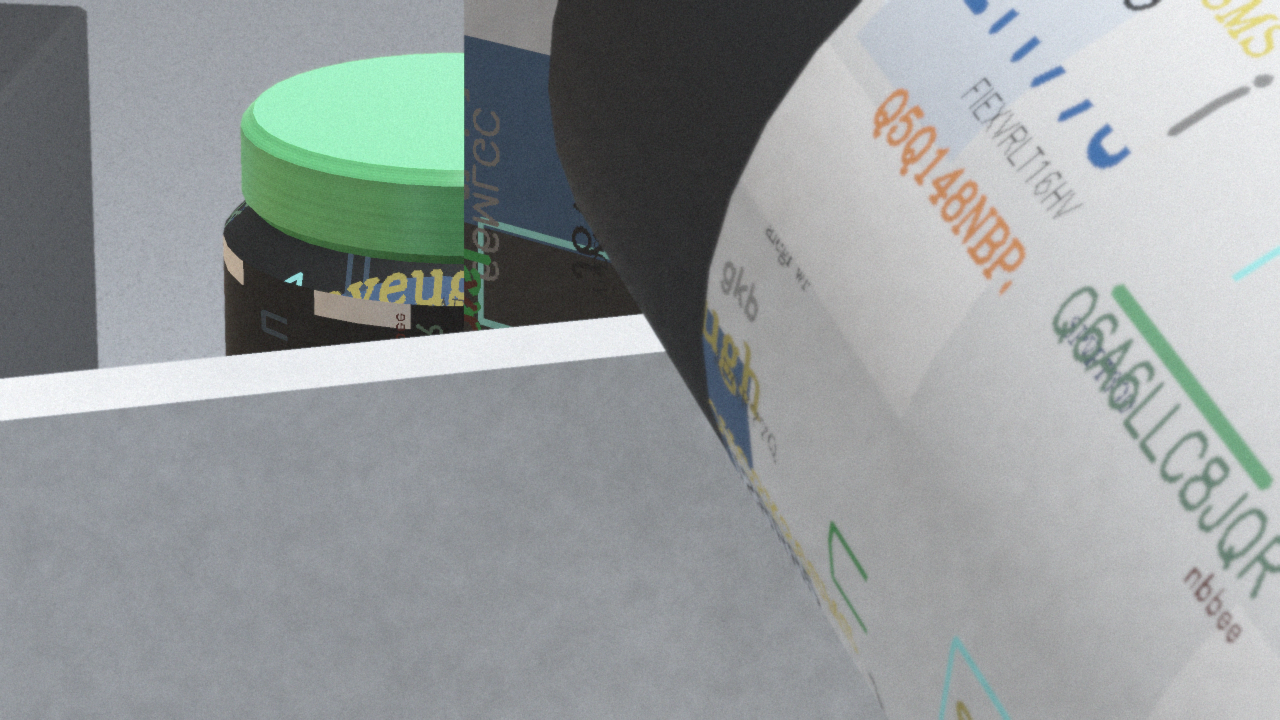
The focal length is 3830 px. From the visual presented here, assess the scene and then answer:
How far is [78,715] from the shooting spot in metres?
0.440

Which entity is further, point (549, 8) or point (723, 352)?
point (549, 8)

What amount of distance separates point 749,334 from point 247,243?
28.4 centimetres

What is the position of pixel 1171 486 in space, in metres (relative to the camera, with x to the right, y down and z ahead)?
(0.039, 0.009, 0.279)

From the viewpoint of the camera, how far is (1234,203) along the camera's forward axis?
11.34 inches

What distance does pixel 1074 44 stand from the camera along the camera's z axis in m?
0.305

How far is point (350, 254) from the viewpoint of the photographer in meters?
0.587

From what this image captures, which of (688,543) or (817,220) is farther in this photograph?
(688,543)

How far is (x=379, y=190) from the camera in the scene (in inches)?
22.82

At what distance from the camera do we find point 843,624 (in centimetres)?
32.4

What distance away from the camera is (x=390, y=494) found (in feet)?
1.460

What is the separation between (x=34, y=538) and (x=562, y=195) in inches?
5.19

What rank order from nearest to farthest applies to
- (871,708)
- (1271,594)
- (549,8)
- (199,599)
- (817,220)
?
(1271,594) → (817,220) → (199,599) → (871,708) → (549,8)

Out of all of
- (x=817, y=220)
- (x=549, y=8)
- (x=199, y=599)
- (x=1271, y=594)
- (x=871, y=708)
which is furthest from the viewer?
(x=549, y=8)

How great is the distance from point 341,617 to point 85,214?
1.850 m

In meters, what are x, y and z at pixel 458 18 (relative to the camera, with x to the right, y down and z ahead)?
(-0.211, -0.397, 4.457)

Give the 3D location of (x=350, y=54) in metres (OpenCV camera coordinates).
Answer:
(-0.325, -0.343, 4.299)

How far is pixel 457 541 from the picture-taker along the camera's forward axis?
450mm

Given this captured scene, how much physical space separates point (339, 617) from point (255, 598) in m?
0.011

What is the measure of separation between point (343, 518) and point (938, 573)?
15.6cm

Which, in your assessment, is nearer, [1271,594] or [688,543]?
[1271,594]

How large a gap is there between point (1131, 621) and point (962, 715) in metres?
0.025

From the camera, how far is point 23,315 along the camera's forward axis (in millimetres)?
2126
